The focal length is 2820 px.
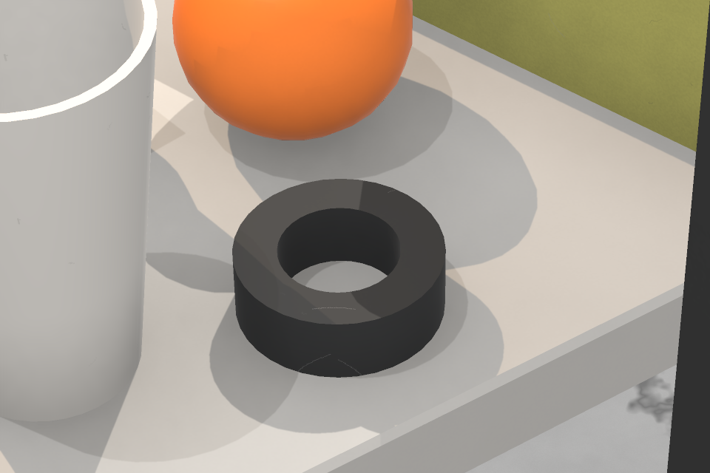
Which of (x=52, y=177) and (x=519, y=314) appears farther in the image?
(x=519, y=314)

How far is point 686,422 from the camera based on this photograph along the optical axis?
321 millimetres

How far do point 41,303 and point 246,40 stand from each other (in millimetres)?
109

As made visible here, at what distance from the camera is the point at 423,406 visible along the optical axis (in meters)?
0.713

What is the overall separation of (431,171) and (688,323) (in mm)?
468

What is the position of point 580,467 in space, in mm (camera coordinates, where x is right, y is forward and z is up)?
(148, 1851, -152)

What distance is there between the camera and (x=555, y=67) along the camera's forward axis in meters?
0.802

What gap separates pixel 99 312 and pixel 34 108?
0.057 metres

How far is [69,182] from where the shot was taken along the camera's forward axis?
650mm

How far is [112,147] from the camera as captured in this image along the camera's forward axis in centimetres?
65.2

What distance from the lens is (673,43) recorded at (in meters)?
0.765

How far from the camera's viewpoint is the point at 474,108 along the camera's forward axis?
79.8 cm

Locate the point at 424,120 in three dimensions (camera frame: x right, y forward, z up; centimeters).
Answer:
(1.9, 79.5, 3.3)

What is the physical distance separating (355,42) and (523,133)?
65 millimetres

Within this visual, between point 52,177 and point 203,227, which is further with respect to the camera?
point 203,227

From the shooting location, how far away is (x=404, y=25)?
2.516ft

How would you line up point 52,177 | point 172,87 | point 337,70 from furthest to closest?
1. point 172,87
2. point 337,70
3. point 52,177

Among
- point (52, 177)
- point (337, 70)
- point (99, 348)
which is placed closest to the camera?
point (52, 177)

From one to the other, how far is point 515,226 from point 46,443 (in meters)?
0.144

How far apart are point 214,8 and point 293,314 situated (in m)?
0.094

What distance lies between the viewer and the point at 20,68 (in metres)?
0.701

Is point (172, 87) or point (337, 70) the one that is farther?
point (172, 87)

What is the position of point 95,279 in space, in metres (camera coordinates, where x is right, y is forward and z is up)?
(-0.063, 0.679, -0.010)
